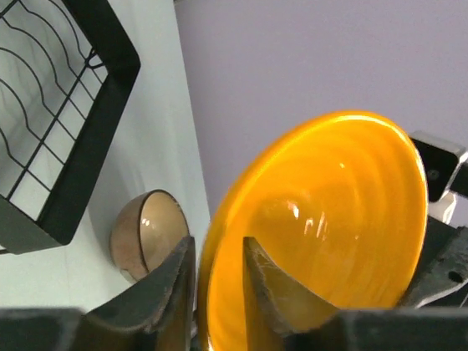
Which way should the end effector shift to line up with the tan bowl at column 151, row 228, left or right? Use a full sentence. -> To bring the tool in line with the tan bowl at column 151, row 228, nudge it left.
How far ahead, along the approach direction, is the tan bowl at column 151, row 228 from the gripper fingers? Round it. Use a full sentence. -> For the fingertips to be even with the tan bowl at column 151, row 228, the arm must advance 20 cm.
